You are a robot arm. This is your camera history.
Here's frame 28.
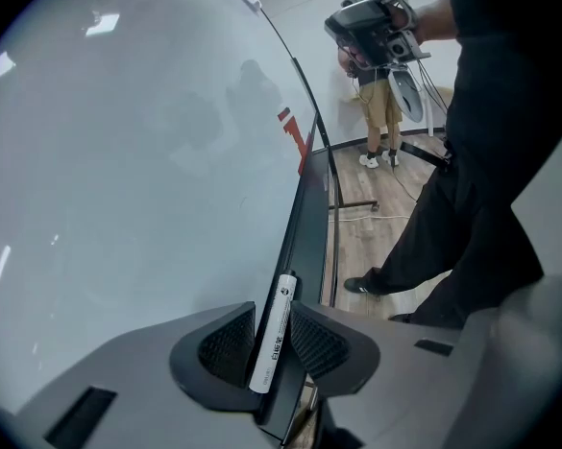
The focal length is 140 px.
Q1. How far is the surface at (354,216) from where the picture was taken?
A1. Roughly 1.166 m

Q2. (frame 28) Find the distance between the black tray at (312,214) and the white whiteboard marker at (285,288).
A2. Roughly 0.100 m

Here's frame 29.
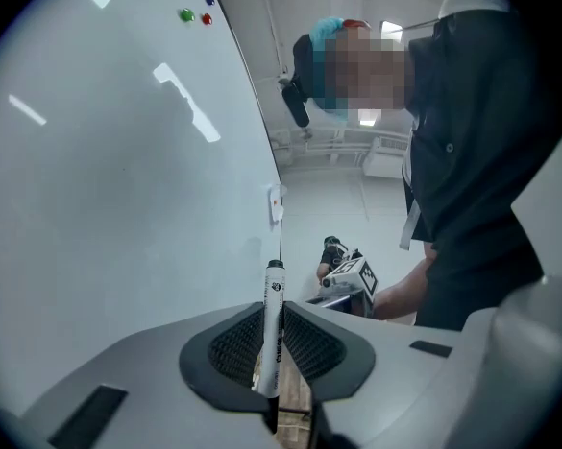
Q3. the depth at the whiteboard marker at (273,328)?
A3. Roughly 0.097 m

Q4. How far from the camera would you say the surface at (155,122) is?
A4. Roughly 0.105 m

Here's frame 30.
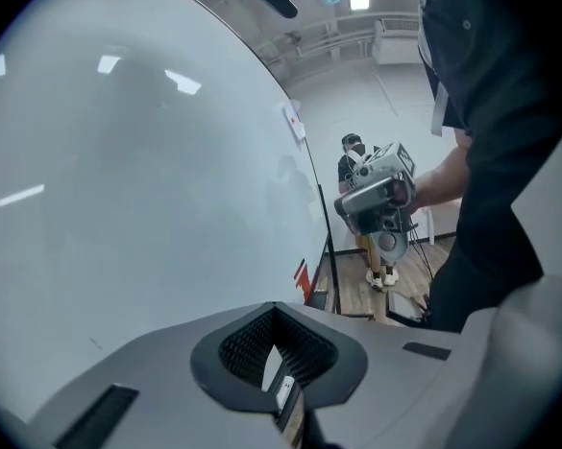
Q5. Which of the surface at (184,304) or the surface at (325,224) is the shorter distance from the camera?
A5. The surface at (184,304)

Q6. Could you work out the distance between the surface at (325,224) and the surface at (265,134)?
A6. Roughly 0.639 m

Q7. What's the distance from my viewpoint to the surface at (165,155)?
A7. Roughly 0.095 m

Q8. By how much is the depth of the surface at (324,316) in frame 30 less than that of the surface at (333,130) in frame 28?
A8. 1.657 m

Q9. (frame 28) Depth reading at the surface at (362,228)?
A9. Roughly 1.060 m

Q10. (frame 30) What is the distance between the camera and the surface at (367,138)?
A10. Roughly 1.788 m

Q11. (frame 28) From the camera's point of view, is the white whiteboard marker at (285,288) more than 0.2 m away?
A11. Nope

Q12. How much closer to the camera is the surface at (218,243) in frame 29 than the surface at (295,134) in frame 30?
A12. 0.358 m

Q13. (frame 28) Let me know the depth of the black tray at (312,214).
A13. Roughly 0.187 m

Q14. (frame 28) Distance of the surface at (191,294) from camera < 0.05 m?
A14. Nope

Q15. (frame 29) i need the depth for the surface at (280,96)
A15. Roughly 1.474 m

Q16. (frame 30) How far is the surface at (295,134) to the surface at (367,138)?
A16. Roughly 1.887 m

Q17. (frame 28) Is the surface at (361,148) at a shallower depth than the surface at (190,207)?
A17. Nope

